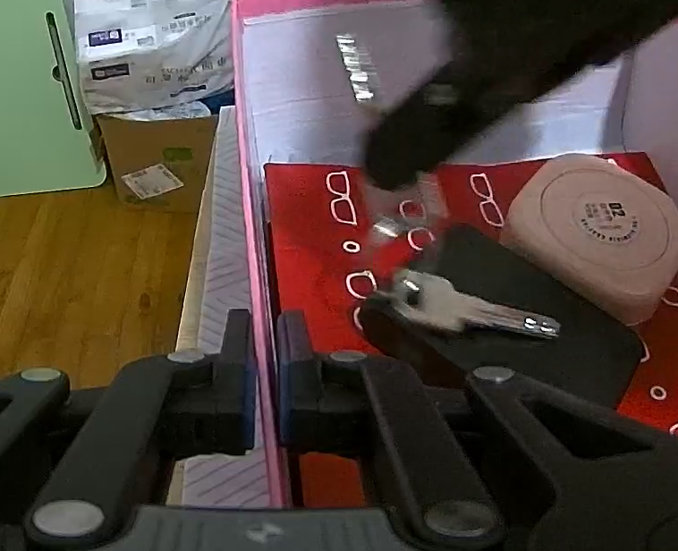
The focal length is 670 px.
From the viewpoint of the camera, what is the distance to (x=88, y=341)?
46.23 inches

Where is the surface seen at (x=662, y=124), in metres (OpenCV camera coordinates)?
(0.159, -0.067, 0.298)

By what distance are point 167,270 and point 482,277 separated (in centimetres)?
111.4

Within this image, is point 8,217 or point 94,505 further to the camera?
point 8,217

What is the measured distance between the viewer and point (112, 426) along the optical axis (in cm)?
7.9

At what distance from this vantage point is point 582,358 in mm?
213

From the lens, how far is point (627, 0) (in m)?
0.122

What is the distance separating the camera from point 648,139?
311 millimetres

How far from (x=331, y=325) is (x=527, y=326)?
0.066 m

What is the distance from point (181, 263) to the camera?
1.292 m

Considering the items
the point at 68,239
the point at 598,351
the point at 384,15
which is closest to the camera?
the point at 598,351

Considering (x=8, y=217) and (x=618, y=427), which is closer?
(x=618, y=427)

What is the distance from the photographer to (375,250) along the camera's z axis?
0.867 ft

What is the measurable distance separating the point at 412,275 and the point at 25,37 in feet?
4.239

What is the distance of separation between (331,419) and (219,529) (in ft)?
0.126

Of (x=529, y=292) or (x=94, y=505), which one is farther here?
(x=529, y=292)

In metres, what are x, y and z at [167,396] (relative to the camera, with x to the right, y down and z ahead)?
(-0.024, 0.018, 0.095)

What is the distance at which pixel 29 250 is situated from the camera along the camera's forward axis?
1.336m

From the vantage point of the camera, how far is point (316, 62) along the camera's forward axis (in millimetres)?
285

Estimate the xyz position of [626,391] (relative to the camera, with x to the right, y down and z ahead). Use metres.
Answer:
(0.103, 0.044, 0.225)

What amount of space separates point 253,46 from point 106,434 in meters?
0.230

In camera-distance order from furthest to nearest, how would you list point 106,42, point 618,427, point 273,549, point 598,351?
1. point 106,42
2. point 598,351
3. point 618,427
4. point 273,549

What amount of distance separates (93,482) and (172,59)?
1.165m
